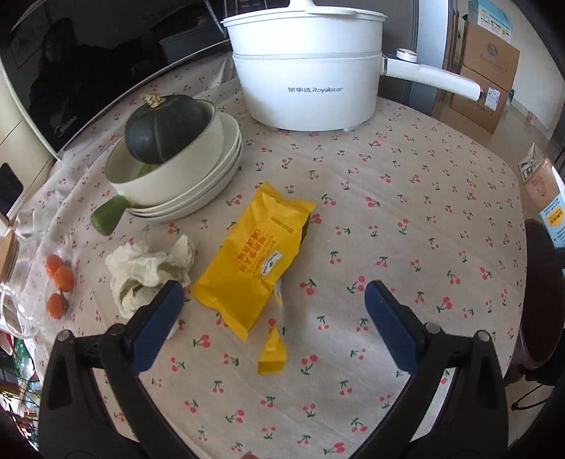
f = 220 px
If the yellow snack wrapper slides left in the image, does the sideways gap between it and the dark green squash get smaller?
Yes.
Setting something down next to the crumpled white tissue but not between the crumpled white tissue and the yellow snack wrapper, which side of the crumpled white tissue should it go, right or left?
Left.
